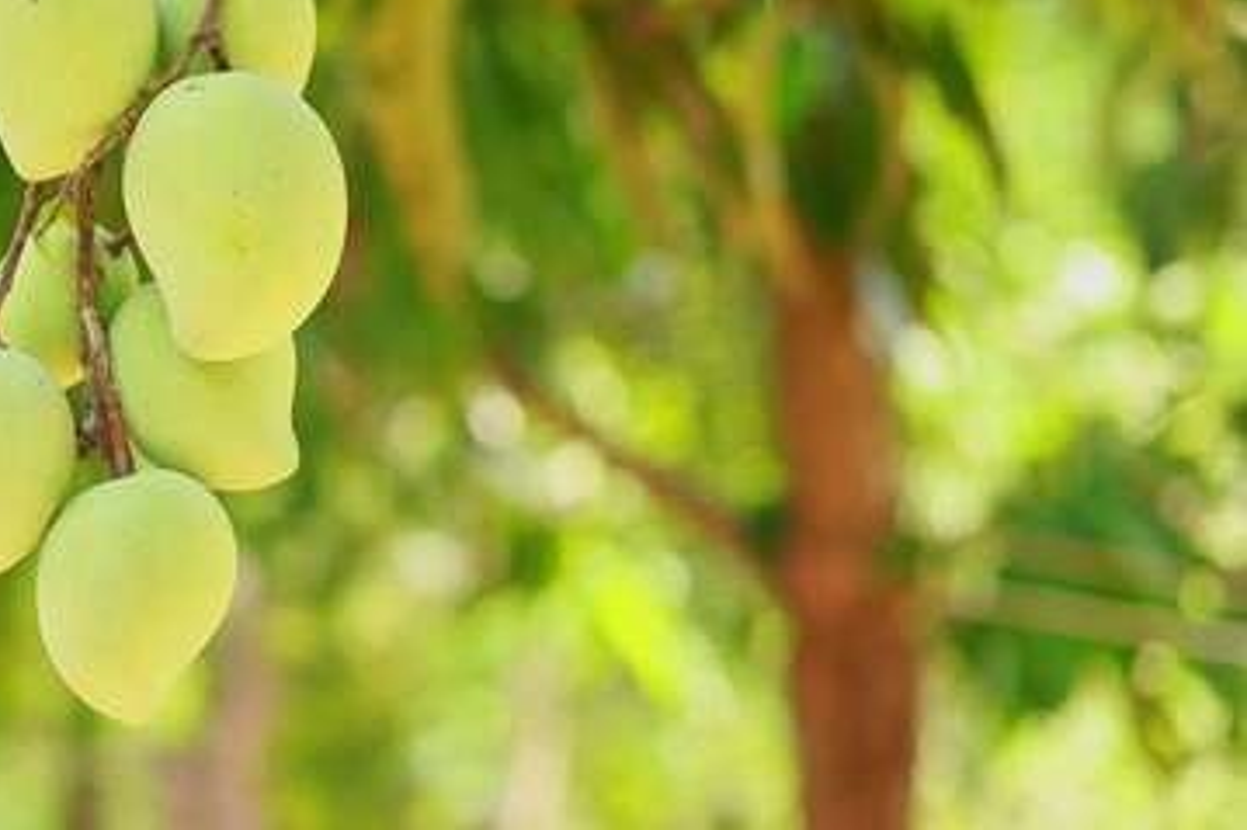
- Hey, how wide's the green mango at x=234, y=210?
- 0.07 m
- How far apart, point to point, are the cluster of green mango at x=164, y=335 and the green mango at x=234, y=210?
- 0.08 m
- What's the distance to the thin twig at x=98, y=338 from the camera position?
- 1.55 m
